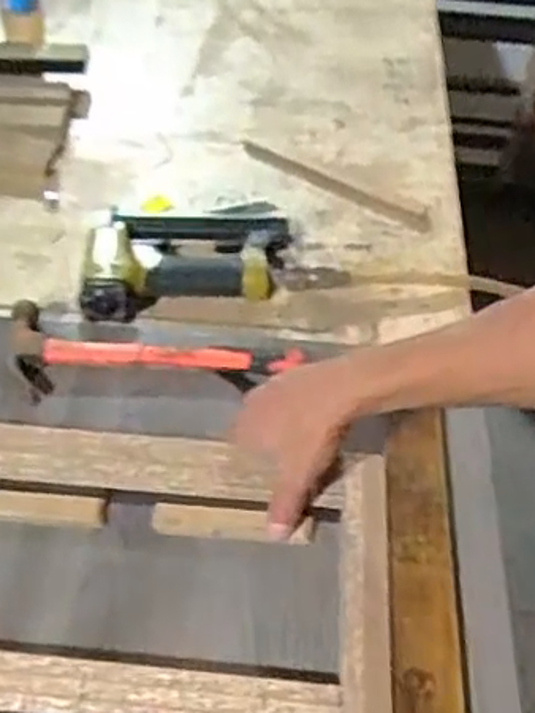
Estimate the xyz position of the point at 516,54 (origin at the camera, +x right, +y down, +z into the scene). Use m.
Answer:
(0.540, -0.655, 1.966)

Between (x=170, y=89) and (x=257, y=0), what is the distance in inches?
10.11

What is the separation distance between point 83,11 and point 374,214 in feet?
1.808

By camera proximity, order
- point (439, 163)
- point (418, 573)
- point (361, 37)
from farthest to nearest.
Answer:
point (361, 37), point (439, 163), point (418, 573)

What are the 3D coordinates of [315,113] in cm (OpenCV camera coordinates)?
(5.8, -29.3, 108.4)

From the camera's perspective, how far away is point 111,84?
3.593ft

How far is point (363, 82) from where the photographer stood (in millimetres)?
1131

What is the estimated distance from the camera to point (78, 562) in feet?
2.061

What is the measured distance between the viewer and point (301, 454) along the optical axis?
0.582 m

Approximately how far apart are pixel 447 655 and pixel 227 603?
150mm

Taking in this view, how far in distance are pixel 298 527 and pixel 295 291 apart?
265mm

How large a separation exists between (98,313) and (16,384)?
0.353 feet

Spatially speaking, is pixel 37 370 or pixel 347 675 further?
pixel 37 370

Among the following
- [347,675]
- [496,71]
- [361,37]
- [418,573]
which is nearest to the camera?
[347,675]

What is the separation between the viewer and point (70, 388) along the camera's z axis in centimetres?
72.9

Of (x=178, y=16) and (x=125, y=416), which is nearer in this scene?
(x=125, y=416)

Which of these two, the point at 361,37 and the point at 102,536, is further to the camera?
the point at 361,37

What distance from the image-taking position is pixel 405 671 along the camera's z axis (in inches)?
22.48

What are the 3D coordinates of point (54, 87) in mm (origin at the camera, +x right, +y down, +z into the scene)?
(-245, -309, 1031)

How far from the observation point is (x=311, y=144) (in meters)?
1.035

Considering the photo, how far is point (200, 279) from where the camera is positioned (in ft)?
2.713

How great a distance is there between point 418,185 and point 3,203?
439 millimetres

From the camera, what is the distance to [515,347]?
0.491m
